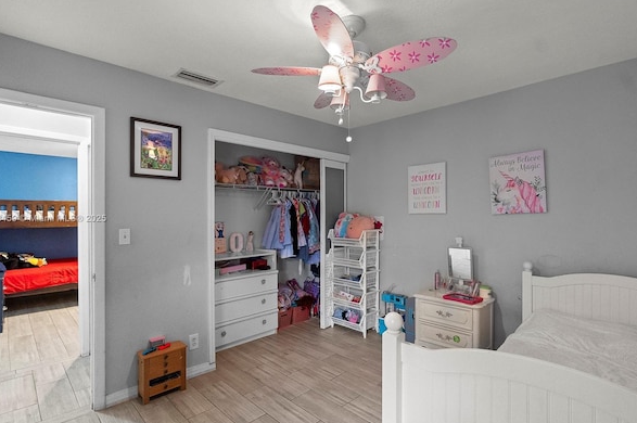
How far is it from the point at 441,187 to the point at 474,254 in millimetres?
729

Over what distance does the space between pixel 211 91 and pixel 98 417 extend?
2.60 meters

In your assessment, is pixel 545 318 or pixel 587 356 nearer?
pixel 587 356

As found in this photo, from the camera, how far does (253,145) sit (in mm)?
3245

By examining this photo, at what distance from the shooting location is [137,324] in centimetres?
250

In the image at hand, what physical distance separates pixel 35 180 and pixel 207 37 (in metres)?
5.05

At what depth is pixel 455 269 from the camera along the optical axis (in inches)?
127

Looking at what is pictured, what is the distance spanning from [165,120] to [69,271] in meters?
3.71

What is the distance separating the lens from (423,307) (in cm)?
300

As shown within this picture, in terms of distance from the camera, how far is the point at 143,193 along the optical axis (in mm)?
2547

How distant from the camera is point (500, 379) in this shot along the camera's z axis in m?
1.09

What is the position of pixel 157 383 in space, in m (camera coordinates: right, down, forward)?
(-1.19, 1.27, 2.43)

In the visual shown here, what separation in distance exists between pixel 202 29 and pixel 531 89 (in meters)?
2.58

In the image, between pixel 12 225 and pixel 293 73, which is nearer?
pixel 293 73

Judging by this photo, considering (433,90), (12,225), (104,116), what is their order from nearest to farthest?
(104,116) < (433,90) < (12,225)

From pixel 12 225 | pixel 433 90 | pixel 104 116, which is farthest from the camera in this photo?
pixel 12 225

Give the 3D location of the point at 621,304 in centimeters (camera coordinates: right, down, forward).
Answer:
(207, 64, 230)

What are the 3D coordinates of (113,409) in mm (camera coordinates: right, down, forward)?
(-1433, 1385, 2285)

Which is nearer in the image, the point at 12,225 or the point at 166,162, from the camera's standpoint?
the point at 166,162

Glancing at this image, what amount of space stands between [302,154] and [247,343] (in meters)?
2.11

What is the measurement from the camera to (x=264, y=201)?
417 centimetres

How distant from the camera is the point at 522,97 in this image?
2.86 meters

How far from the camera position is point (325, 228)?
3974 millimetres
